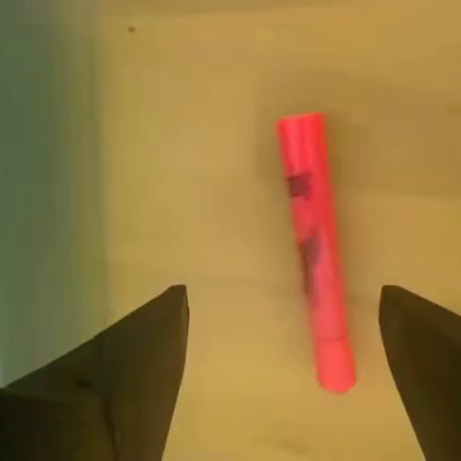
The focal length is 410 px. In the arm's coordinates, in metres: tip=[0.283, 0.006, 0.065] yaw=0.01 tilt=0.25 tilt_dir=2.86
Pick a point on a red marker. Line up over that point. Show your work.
Red marker: at (300, 128)
Spot straight below the gripper: (307, 243)
Gap right in the image ≈ -0.004 m
Gap up in the image ≈ 0.043 m
Image right, in the arm's axes = (cos(yaw), sin(yaw)) = (cos(0.01), sin(0.01)) = (1.000, 0.010)
Image up, in the arm's axes = (-sin(yaw), cos(yaw)) = (-0.010, 1.000)
Move = gap right * image right + gap up * image up = -0.004 * (1.000, 0.010) + 0.043 * (-0.010, 1.000) = (-0.004, 0.043) m
Target = tip + move = (0.283, 0.006) + (-0.004, 0.043) = (0.279, 0.049) m
Distance to move = sqrt((-0.004)^2 + 0.043^2) = 0.043 m
Lined up before the move (within 0.02 m)? 0.043 >= 0.02, so no
